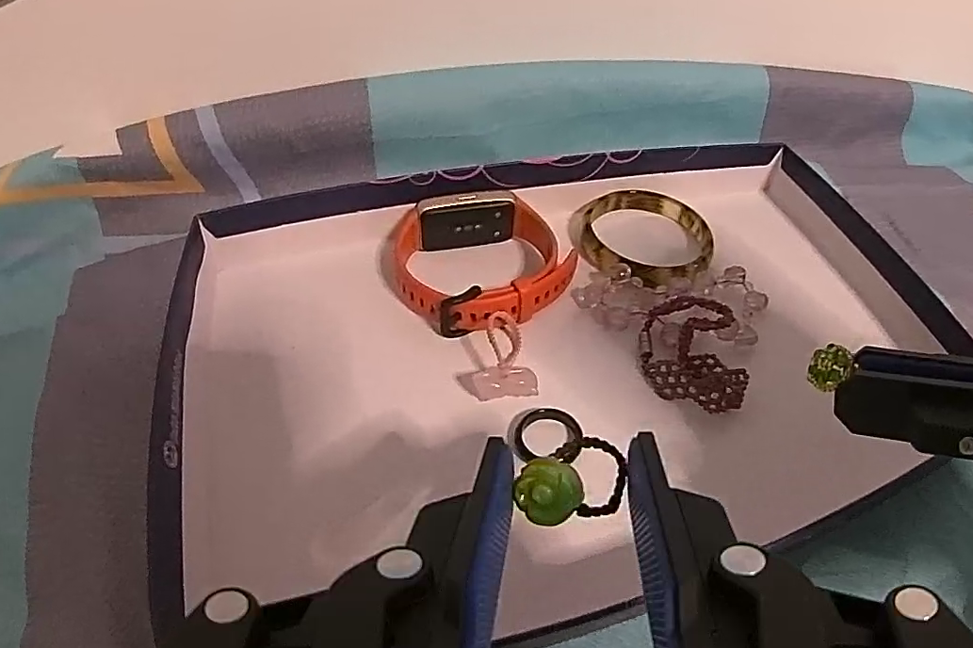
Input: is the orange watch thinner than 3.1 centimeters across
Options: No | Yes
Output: No
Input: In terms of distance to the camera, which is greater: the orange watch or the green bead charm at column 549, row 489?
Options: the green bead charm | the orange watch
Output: the orange watch
